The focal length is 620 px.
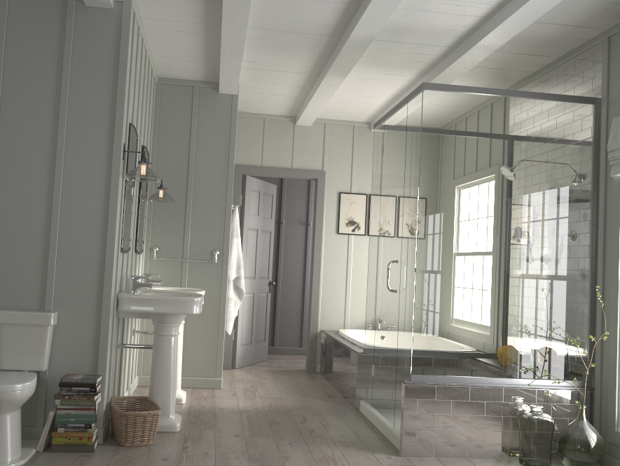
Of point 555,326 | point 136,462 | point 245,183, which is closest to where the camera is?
point 136,462

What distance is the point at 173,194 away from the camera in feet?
18.3

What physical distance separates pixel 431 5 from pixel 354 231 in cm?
332

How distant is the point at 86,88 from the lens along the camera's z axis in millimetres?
3784

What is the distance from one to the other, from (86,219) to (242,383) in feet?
8.86

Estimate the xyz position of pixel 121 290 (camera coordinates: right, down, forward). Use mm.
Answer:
(-1279, 392, 4145)

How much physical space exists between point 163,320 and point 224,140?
2.14m

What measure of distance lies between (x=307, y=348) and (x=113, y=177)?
357 cm

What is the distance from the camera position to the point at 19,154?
3701mm

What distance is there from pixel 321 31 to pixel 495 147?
1.43m

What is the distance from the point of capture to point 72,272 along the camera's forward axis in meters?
3.72

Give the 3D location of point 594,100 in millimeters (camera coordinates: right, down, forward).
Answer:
(1882, -880, 4194)

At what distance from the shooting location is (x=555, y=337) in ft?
13.4

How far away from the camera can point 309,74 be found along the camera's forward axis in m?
5.32

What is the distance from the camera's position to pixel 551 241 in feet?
13.5

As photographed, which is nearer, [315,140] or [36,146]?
[36,146]

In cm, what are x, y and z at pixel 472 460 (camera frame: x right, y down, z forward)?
(100, 140, 388)

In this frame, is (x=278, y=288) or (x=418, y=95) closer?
(x=418, y=95)

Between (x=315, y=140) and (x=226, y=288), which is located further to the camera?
(x=315, y=140)

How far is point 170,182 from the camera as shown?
557 cm

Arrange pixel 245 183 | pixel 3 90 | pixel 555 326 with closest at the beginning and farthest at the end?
1. pixel 3 90
2. pixel 555 326
3. pixel 245 183

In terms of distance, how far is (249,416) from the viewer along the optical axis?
462cm

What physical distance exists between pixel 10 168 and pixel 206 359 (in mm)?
2566
